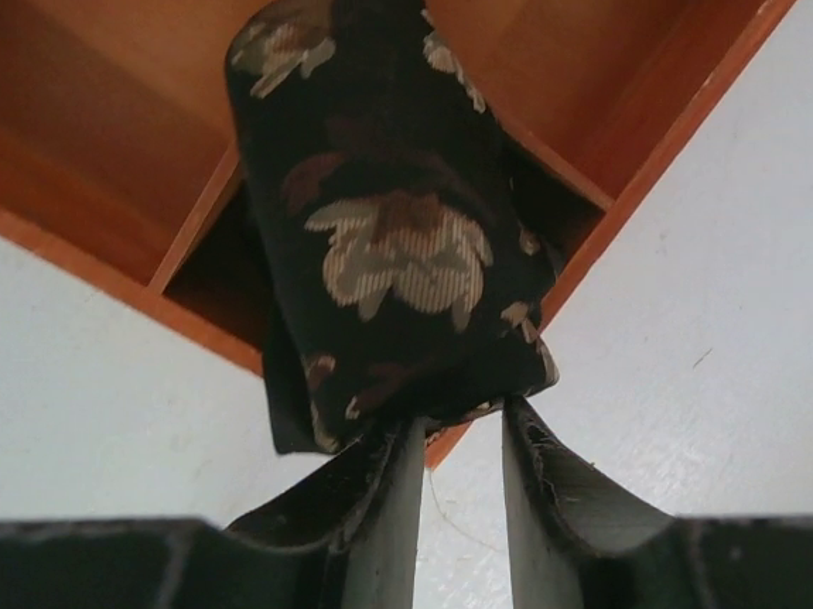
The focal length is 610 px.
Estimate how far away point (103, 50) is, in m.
0.17
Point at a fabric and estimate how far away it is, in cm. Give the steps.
Pixel: (409, 262)
Opposite edges: (259, 230), (511, 197)
Span in pixels = √((511 − 259)² + (230 − 197)²) = 254 px
Physical span ≈ 4.7 cm
Depth = focal length × physical span ÷ span in pixels = 610 × 4.7 ÷ 254 = 11.3 cm
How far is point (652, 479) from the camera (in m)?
0.25
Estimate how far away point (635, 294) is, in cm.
22.0
